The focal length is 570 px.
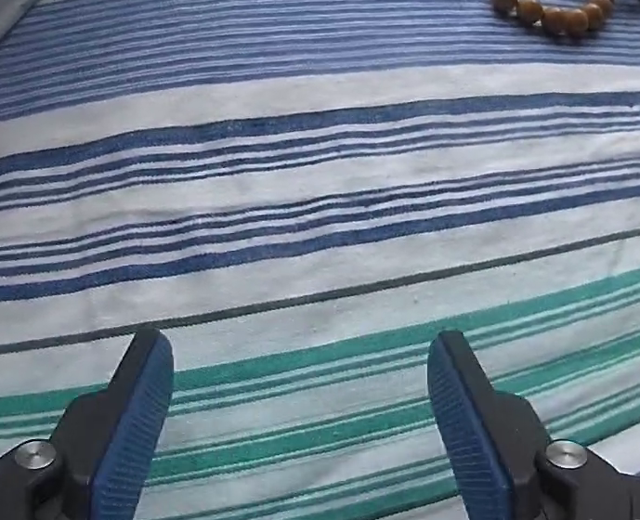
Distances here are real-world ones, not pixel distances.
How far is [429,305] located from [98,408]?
99mm

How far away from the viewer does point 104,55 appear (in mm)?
174

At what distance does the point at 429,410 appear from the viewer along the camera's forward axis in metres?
0.151

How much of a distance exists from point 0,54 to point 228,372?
0.135 metres

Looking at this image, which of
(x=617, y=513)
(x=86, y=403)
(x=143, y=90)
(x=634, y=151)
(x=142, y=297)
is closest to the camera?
(x=617, y=513)

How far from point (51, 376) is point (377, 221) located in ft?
0.333

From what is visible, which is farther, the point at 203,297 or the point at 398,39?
the point at 398,39

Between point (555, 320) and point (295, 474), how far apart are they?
0.089 meters

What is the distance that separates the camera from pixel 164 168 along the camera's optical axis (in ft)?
0.533

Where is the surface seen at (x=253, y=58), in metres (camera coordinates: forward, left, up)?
(0.182, 0.022, 0.067)

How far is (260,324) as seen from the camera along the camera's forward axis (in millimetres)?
152

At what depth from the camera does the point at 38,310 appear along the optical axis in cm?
14.3

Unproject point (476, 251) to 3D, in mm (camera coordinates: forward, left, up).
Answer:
(170, -48, 2)

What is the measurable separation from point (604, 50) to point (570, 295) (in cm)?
11.7

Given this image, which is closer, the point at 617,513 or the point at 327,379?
the point at 617,513

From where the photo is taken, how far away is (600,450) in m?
0.152

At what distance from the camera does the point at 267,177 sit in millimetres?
168

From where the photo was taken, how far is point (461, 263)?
16.8 cm

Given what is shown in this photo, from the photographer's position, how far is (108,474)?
0.079m

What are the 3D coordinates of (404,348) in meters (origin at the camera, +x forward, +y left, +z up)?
(0.156, -0.023, -0.025)

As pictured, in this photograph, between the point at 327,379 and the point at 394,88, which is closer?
the point at 327,379

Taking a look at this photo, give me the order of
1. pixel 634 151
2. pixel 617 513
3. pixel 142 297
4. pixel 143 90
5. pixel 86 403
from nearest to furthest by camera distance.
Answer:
pixel 617 513 < pixel 86 403 < pixel 142 297 < pixel 143 90 < pixel 634 151

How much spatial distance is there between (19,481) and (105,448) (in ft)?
0.049
